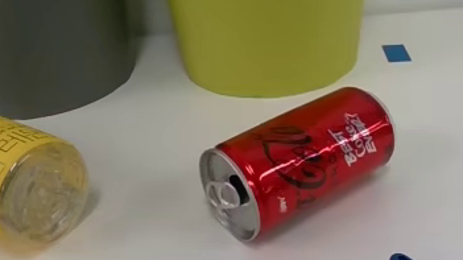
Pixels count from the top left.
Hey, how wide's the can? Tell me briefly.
Somewhere near 5.0 cm.

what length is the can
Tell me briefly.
close to 11.2 cm

